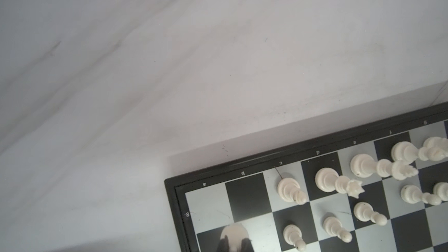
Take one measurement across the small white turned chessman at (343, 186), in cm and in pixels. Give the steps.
Real size ≈ 3.7 cm
Edge pixels: (315, 174), (359, 193)
Apparent size = √((359 - 315)² + (193 - 174)²) = 48 px
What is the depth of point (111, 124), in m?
0.171
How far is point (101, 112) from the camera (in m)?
0.170
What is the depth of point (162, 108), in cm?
17.3
